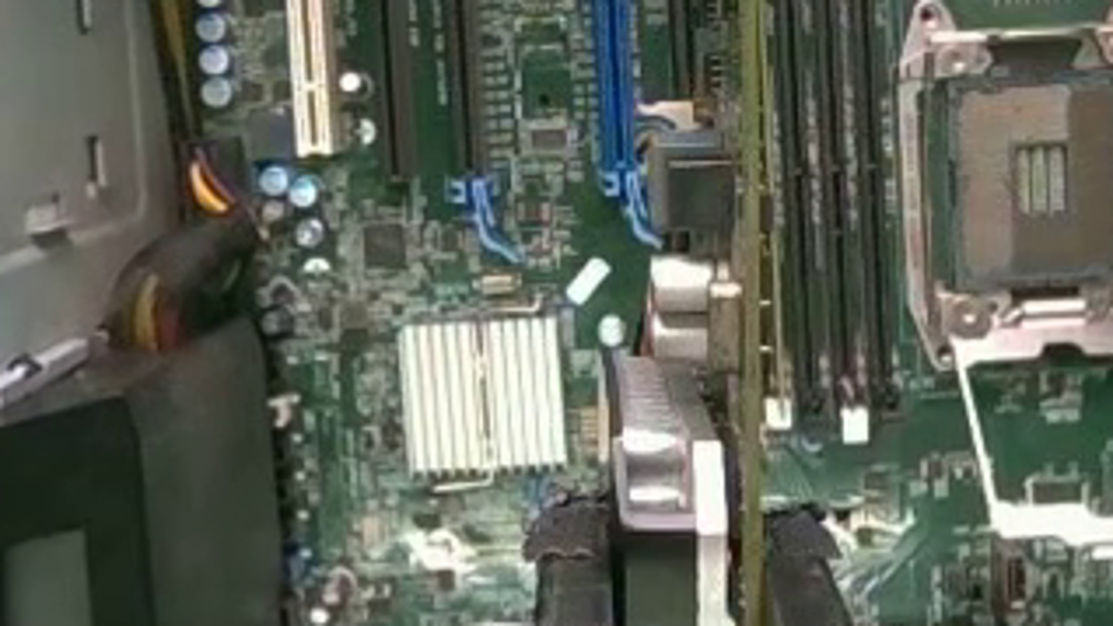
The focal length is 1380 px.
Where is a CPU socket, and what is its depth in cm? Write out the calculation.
Location: (1037, 243)
Opposite edges: (1032, 31), (1048, 349)
Size in the image = sqrt((1048 - 1032)^2 + (349 - 31)^2) = 318 px
Real size ≈ 8.7 cm
Depth = focal length * real size / size in the image = 1380 * 8.7 / 318 = 37.8 cm
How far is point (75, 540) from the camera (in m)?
0.261
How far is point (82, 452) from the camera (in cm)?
26.2
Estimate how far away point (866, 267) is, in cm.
38.0
